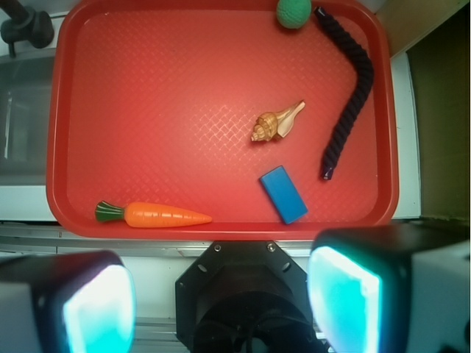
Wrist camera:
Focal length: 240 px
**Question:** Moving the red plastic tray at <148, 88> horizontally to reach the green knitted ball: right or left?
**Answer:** right

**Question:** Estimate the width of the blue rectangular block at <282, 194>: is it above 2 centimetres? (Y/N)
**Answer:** Y

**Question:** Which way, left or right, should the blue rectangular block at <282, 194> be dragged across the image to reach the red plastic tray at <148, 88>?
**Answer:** left

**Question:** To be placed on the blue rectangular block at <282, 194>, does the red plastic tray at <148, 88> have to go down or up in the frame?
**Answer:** down

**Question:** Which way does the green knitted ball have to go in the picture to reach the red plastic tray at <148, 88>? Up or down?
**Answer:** down

